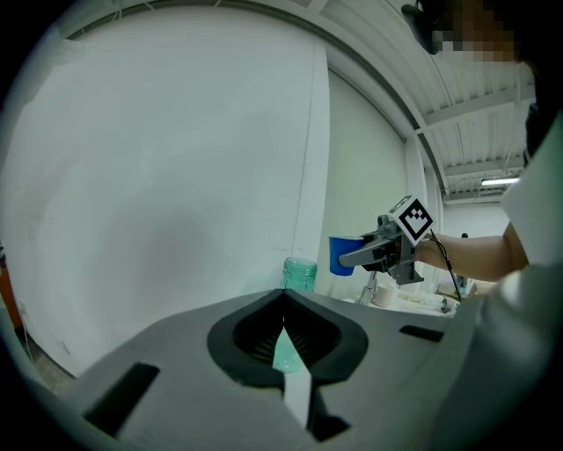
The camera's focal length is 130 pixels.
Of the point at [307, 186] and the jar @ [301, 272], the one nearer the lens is the jar @ [301, 272].
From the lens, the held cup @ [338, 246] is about 236 millimetres away.
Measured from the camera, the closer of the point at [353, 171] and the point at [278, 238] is the point at [278, 238].
